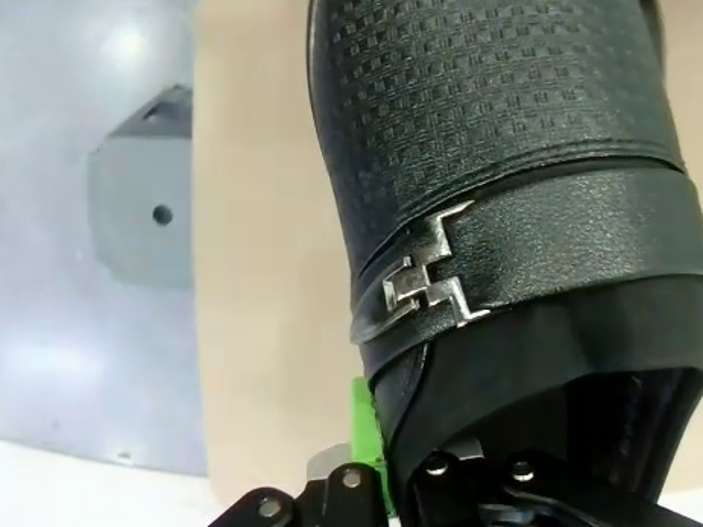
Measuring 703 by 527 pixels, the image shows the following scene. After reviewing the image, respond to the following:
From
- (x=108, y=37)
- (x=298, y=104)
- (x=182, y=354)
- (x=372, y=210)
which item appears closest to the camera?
(x=372, y=210)

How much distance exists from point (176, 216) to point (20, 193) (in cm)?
69.9

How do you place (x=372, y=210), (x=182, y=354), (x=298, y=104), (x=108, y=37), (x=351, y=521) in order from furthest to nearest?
(x=182, y=354) → (x=108, y=37) → (x=298, y=104) → (x=372, y=210) → (x=351, y=521)

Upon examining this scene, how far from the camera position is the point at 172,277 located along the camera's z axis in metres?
0.882

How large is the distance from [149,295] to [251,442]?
3.250ft

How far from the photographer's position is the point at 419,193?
4.23 inches

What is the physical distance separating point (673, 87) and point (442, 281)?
12.98 inches

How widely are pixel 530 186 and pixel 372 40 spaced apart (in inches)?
1.84

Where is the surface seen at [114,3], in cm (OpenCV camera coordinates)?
(-53.7, -58.4, 106.5)

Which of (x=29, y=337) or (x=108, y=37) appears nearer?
(x=108, y=37)

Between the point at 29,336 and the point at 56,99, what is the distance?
0.679 m

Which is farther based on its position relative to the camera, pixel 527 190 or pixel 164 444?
pixel 164 444

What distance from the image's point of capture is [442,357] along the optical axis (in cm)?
10.1

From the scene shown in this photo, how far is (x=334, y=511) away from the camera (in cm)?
9.7

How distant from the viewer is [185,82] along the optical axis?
113.9cm

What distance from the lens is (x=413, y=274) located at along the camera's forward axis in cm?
10.5

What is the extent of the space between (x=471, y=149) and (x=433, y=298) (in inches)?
1.16

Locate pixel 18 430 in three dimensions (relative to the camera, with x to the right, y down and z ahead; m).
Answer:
(-1.077, 0.544, 1.500)

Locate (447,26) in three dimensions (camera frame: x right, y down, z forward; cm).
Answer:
(1.9, -4.8, 10.4)

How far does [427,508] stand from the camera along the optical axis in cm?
9.3

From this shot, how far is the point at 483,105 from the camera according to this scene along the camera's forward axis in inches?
4.01

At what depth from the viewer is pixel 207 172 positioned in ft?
1.146

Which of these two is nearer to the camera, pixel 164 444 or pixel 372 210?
pixel 372 210
